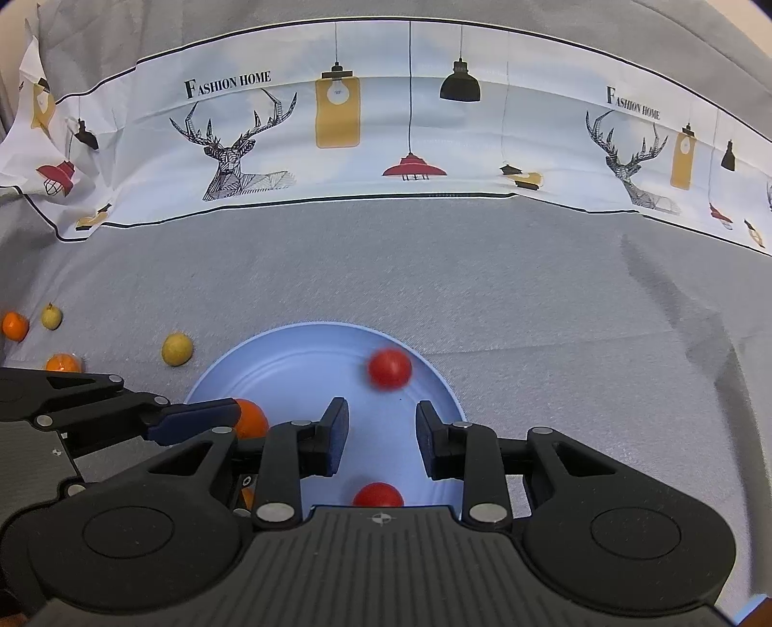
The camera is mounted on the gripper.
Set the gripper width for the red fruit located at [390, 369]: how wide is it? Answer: roughly 3.1 cm
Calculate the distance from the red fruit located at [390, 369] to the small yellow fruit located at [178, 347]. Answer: roughly 17.9 cm
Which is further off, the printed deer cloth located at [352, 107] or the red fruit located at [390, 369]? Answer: the printed deer cloth
